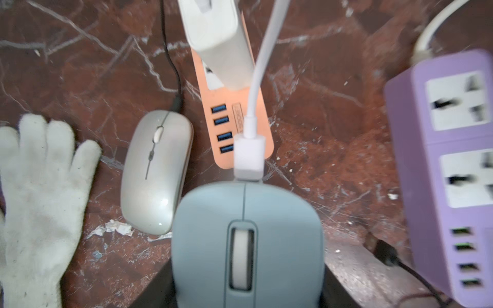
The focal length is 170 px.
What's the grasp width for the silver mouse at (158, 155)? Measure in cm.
5.7cm

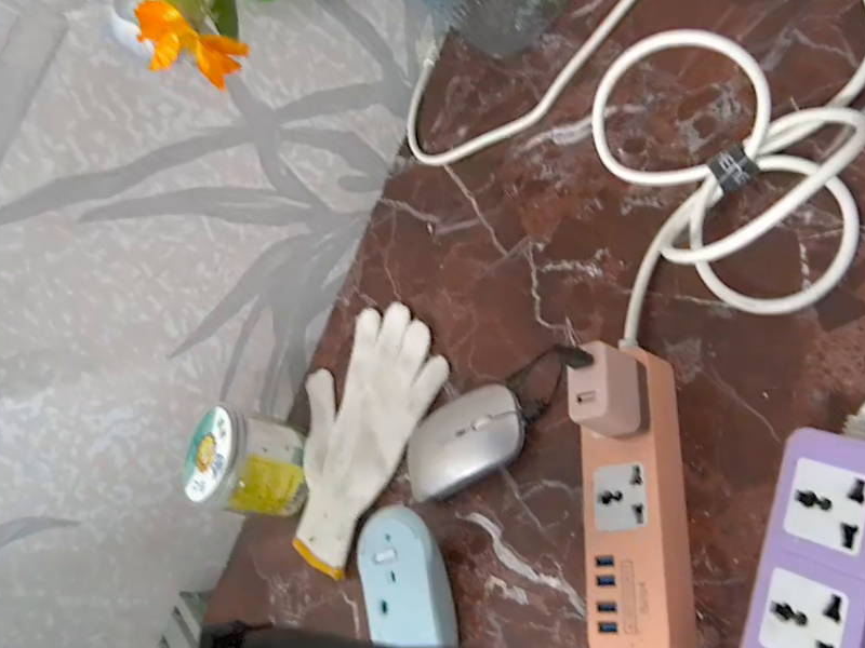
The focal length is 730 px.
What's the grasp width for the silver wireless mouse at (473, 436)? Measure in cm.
5.7cm

